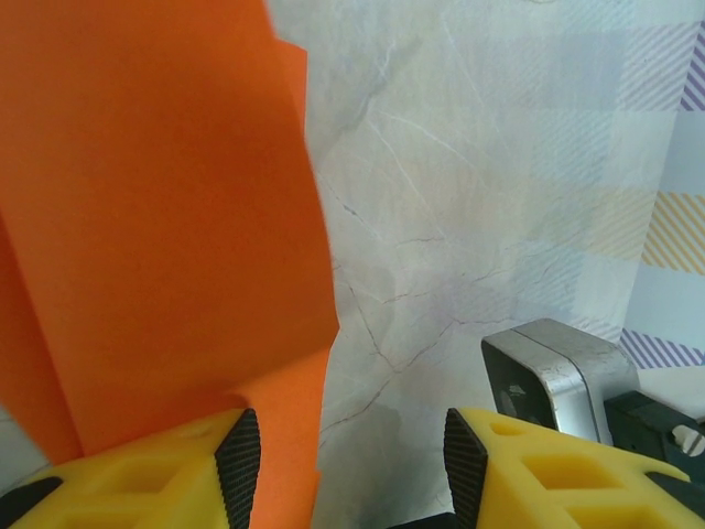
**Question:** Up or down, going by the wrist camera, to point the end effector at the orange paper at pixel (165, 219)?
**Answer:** up

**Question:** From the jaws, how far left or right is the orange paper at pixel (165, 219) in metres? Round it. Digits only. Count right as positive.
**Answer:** -0.03

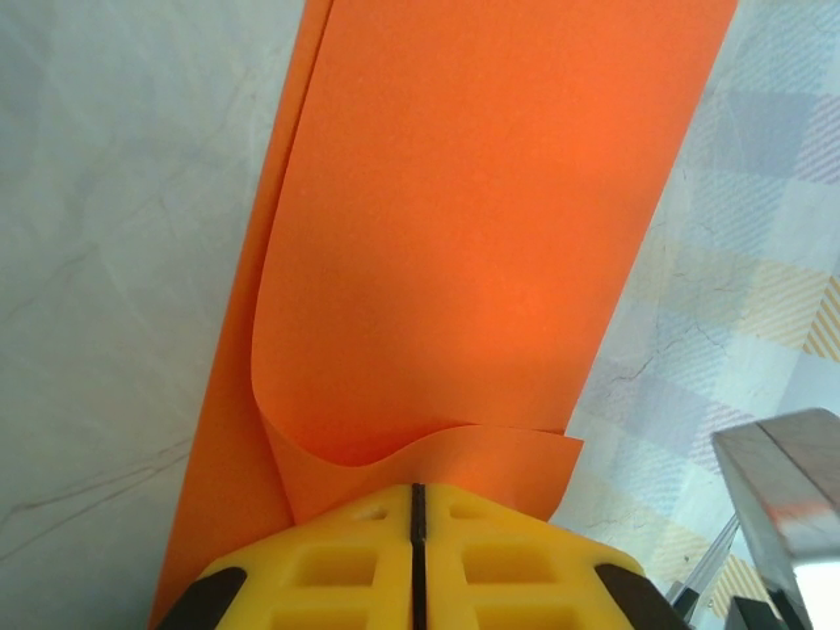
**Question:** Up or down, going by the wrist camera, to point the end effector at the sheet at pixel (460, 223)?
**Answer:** up

